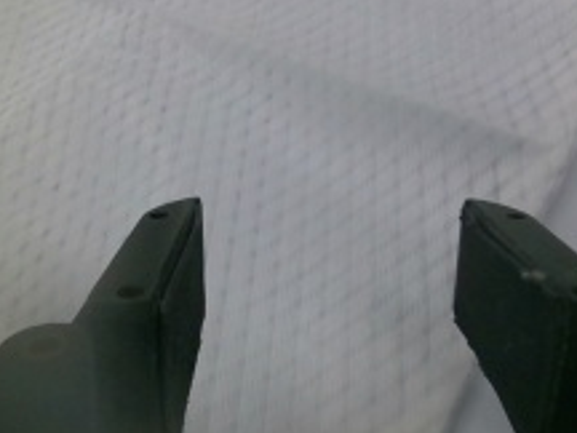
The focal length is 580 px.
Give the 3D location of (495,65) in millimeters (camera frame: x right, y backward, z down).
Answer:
(59, -166, -43)

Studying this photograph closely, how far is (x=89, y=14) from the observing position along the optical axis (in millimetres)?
208

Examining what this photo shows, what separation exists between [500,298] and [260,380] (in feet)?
0.227

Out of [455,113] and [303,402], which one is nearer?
[303,402]

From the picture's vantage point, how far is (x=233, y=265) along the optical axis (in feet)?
0.496

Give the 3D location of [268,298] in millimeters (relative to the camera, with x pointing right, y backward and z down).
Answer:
(-5, -145, 20)

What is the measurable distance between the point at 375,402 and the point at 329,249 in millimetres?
39

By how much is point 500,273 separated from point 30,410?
0.064m

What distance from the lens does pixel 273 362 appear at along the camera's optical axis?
0.453 ft

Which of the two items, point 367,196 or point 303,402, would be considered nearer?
point 303,402

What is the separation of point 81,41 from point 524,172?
0.152 meters

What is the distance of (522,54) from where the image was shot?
0.546 feet

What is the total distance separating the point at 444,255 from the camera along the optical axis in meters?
0.143

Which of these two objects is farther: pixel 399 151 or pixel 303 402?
pixel 399 151

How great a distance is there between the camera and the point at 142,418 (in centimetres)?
7.2

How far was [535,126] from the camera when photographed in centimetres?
15.5

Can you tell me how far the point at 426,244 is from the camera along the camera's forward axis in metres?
0.145
